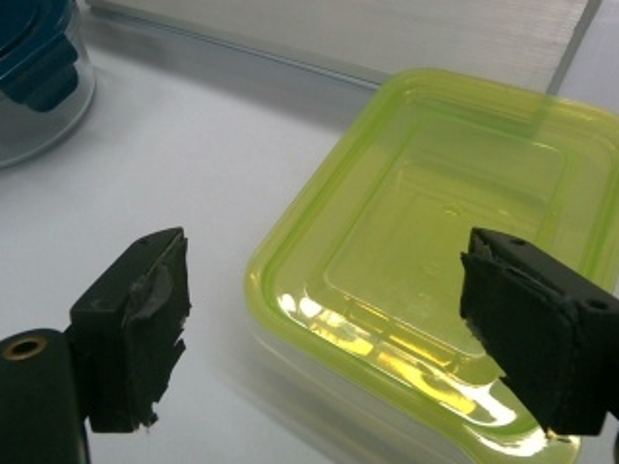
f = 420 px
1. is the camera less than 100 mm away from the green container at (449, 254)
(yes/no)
No
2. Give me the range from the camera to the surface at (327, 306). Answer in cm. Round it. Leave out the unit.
20
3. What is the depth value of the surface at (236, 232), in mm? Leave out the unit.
226
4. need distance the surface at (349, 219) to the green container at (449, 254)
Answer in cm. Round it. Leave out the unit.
5
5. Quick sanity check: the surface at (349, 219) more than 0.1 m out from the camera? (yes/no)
Yes
